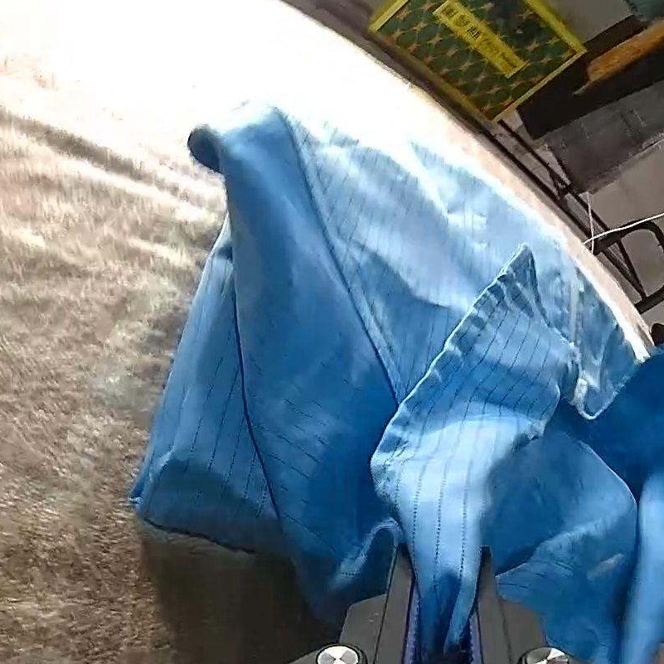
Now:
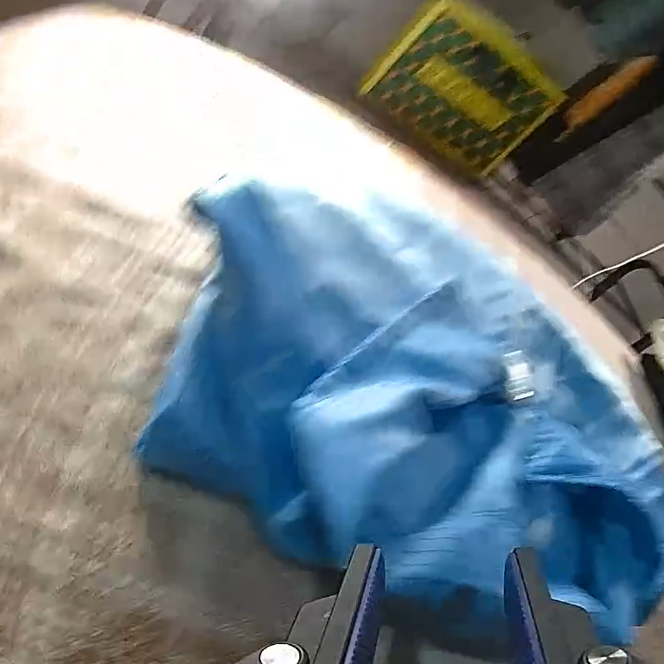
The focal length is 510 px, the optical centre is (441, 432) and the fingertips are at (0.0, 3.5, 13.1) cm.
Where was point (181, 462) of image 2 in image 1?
[196, 511]
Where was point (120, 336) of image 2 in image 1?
[104, 325]
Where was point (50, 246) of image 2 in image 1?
[11, 199]
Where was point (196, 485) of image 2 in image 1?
[215, 544]
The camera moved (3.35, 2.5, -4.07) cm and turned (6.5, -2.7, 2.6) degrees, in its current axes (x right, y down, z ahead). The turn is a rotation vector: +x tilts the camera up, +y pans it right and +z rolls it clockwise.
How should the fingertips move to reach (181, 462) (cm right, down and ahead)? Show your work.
In image 1: (196, 511)
Lens distortion: significant, but it mostly cancels in the depth
With the camera's turn undone = (196, 511) rotated by (-6.5, 2.7, -2.6) degrees = (224, 580)
Shift in y = 580 − 462 = 118 px
Pixels from centre = 580 − 432 = 148 px
Depth = (focal length × move down − pixels from centre × move ahead) / shift = (510 × 2.5 − 148 × (-4.07)) / 118 = (1275 − (-602.36)) / 118 = 1877.36 / 118 = 15.9 cm
Right of the camera ≈ -8.9 cm
Down from the camera ≈ 1.0 cm
Offset = (right, down, depth) − fingertips = (-8.9, 1.0, 15.9) − (0.0, 3.5, 13.1) = (-8.9, -2.5, 2.8) cm
Between the fingers? no
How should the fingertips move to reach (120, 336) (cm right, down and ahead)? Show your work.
In image 1: (104, 325)
Lens distortion: significant, but it mostly cancels in the depth
With the camera's turn undone = (104, 325) rotated by (-6.5, 2.7, -2.6) degrees = (139, 401)
Shift in y = 401 − 336 = 65 px
Pixels from centre = 401 − 432 = -31 px
Depth = (focal length × move down − pixels from centre × move ahead) / shift = (510 × 2.5 − (-31) × (-4.07)) / 65 = (1275 − 126.17) / 65 = 1148.83 / 65 = 17.7 cm
Right of the camera ≈ -13.2 cm
Down from the camera ≈ -3.9 cm
Offset = (right, down, depth) − fingertips = (-13.2, -3.9, 17.7) − (0.0, 3.5, 13.1) = (-13.2, -7.4, 4.6) cm
Between the fingers? no
